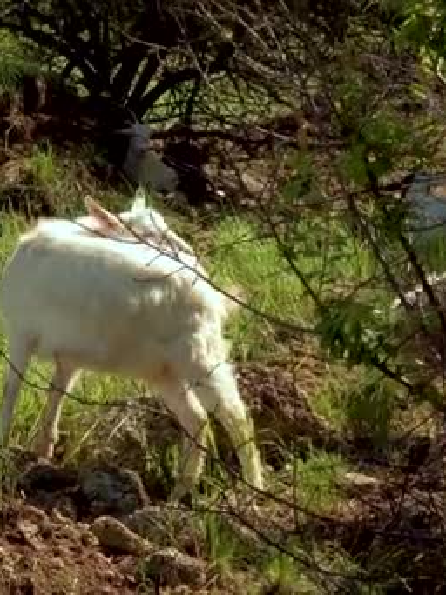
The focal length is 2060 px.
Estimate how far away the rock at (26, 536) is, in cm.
593.8
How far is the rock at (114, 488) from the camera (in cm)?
631.2
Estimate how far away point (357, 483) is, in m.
6.449
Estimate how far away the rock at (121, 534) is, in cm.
594.9
